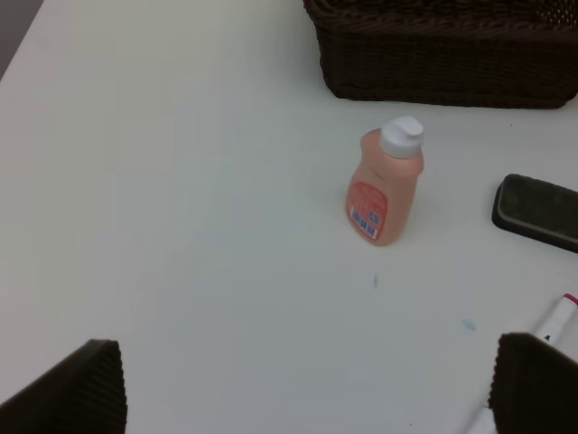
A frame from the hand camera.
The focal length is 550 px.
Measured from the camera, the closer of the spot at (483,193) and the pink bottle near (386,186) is the pink bottle near (386,186).
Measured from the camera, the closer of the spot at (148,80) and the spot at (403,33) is the spot at (403,33).
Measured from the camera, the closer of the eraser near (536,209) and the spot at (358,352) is the spot at (358,352).
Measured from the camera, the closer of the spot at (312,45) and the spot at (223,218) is the spot at (223,218).
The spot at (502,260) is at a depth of 0.426 m.
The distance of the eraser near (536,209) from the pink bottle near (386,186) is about 0.149 m.
